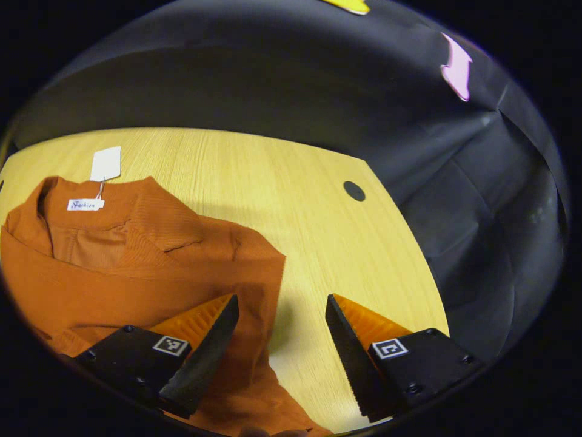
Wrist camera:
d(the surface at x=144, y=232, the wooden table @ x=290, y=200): 22.4 centimeters
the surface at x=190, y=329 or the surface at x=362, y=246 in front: the surface at x=190, y=329
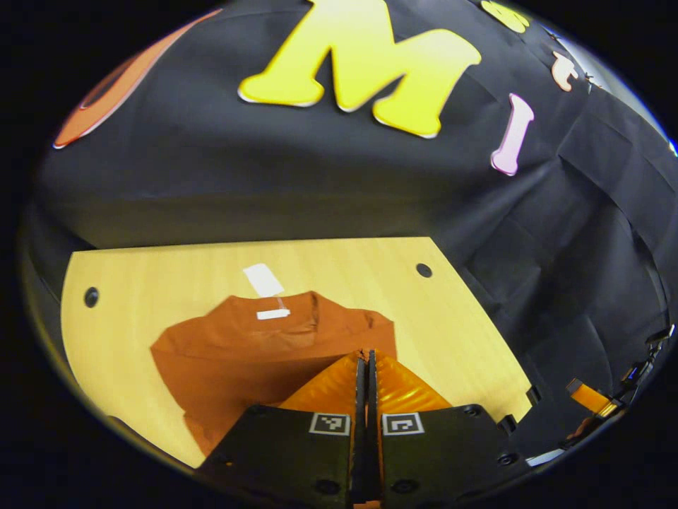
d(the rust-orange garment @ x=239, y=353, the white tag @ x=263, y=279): 18.3 centimeters
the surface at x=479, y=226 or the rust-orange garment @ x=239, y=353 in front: the rust-orange garment @ x=239, y=353
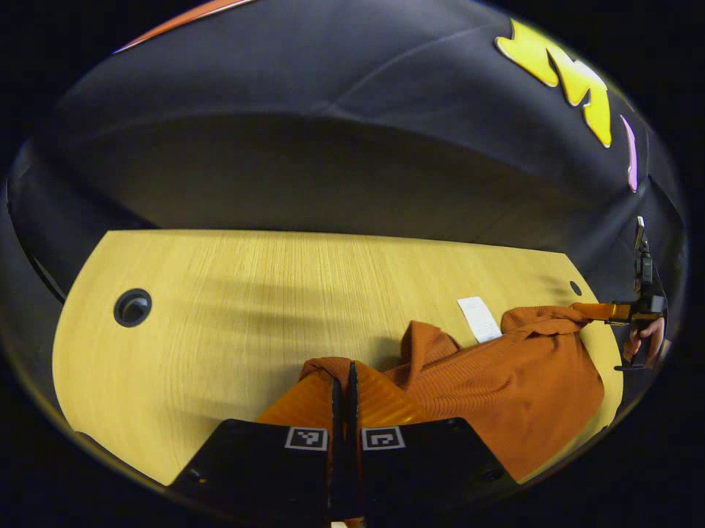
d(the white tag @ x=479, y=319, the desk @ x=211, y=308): 31.8 centimeters
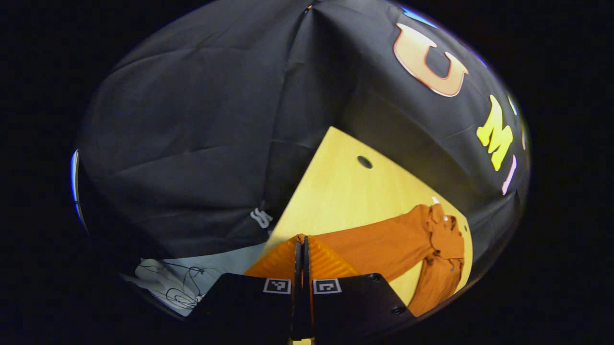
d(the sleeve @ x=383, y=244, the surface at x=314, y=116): 47.7 centimeters
